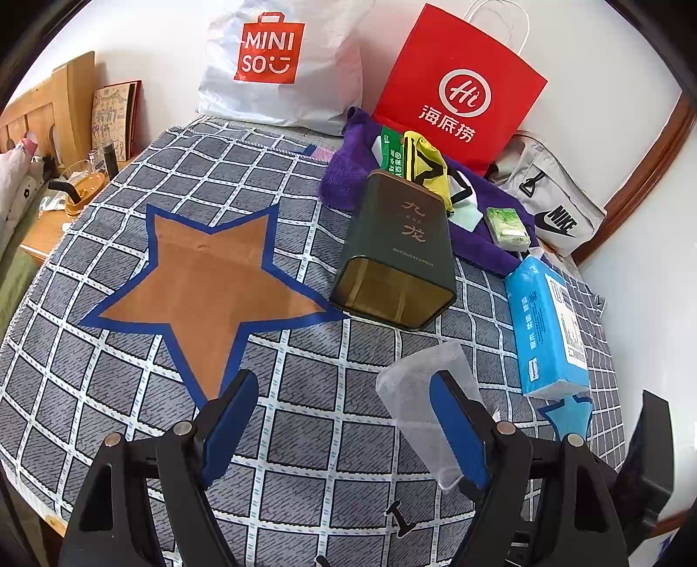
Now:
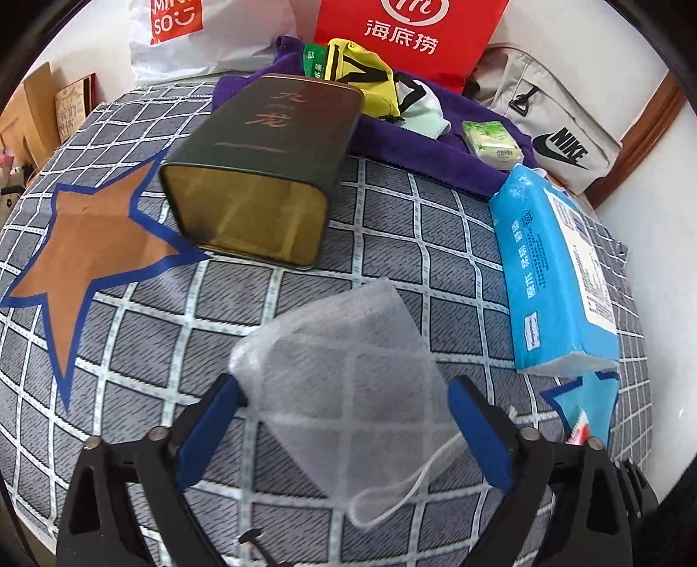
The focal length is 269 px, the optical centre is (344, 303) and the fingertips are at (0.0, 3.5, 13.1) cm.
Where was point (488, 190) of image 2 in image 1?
[505, 271]
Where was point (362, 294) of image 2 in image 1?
[445, 348]
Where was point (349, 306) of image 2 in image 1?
[439, 356]
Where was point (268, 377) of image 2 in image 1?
[401, 400]
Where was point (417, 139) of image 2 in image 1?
[466, 235]
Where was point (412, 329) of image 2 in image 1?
[468, 369]
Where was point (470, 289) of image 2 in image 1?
[496, 343]
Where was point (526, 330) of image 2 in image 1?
[530, 369]
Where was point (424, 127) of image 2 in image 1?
[468, 220]
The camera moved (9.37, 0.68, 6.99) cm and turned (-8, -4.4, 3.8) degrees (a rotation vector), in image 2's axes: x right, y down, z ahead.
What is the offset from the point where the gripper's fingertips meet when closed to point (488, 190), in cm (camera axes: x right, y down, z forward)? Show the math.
In image 1: (505, 271)
Lens distortion: too large to triangulate
Estimated depth: about 19.8 cm
Right of the camera: about 12.8 cm
Down from the camera: about -10.0 cm
Offset = (right, down, depth) - fingertips = (12.8, -10.0, 19.8) - (0.0, 3.5, 13.1) = (12.8, -13.5, 6.7) cm
If I closed now, would that point be between the fingertips? no
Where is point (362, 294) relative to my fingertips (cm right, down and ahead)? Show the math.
In image 1: (445, 348)
Lens distortion: too large to triangulate
Estimated depth: about 14.4 cm
Right of the camera = (x - centre x) * depth / focal length = (362 - 344) * 14.4 / 269 = 1.0 cm
Down from the camera = (y - centre y) * depth / focal length = (294 - 303) * 14.4 / 269 = -0.5 cm
Offset = (right, down, depth) - fingertips = (1.0, -0.5, 14.4) - (0.0, 3.5, 13.1) = (1.0, -4.0, 1.3) cm
If I closed now, would that point be between the fingertips? no
